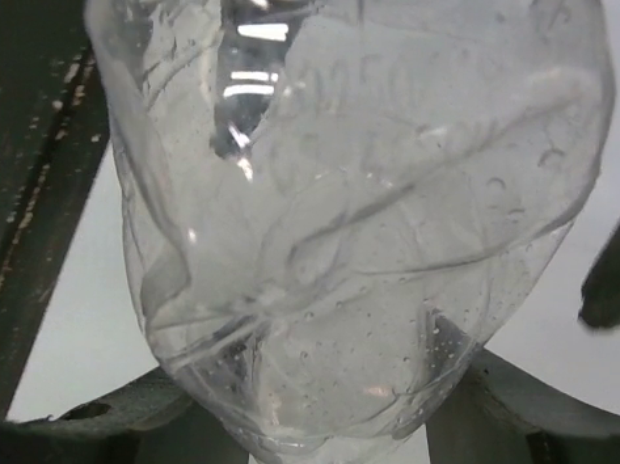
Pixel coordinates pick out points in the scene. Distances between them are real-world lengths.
pixel (8, 379) / pixel (125, 292) distance	8 cm
depth reading for pixel (38, 367)	29 cm
deeper object, pixel (8, 379) vs pixel (102, 105)	Pixel (102, 105)
pixel (125, 292) depth estimate	32 cm
